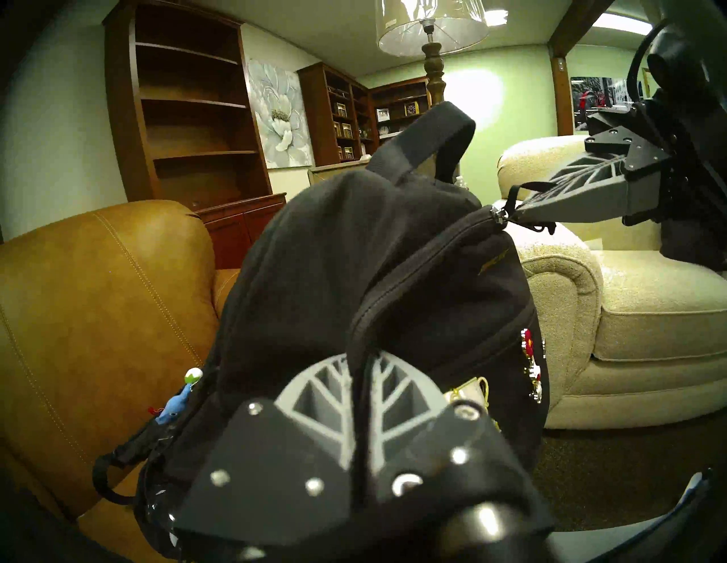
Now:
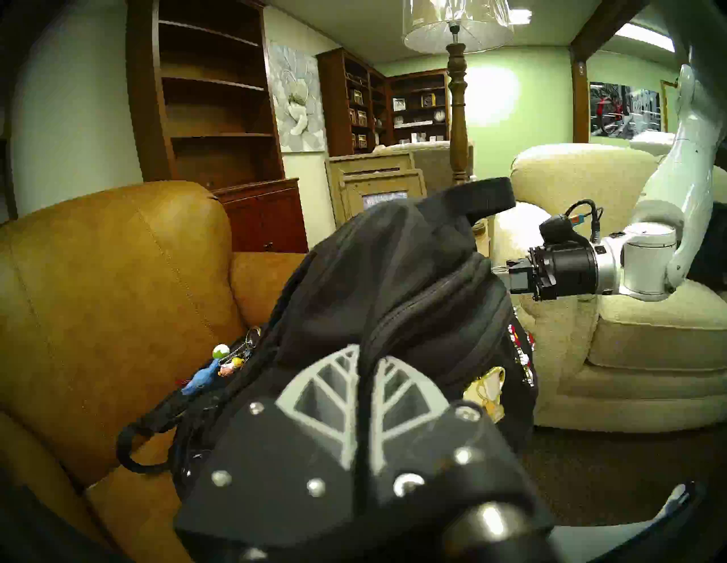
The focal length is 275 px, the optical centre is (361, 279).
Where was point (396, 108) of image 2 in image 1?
[380, 119]
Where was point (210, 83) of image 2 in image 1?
[191, 102]
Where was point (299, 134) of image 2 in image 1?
[285, 150]
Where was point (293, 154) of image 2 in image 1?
[279, 170]
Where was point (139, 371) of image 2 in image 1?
[117, 397]
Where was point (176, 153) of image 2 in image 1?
[159, 174]
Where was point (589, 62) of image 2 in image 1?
[568, 57]
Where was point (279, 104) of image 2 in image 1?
[263, 120]
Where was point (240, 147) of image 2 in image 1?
[225, 165]
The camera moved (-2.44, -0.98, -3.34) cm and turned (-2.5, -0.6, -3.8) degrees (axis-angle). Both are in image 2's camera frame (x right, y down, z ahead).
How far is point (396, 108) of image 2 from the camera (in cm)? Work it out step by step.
In image 1: (380, 119)
Lens distortion: too large to triangulate
Depth ≈ 424.9 cm
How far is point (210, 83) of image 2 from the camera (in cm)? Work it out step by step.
In image 1: (191, 102)
Lens distortion: too large to triangulate
Depth ≈ 140.6 cm
